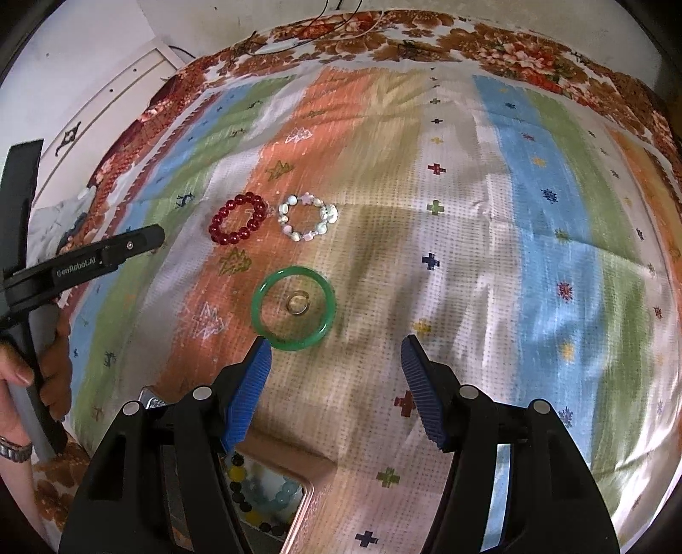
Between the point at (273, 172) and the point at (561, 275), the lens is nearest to the point at (561, 275).
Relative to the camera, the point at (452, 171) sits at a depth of 24.9 cm.
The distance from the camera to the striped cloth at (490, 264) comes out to 20.2 cm.
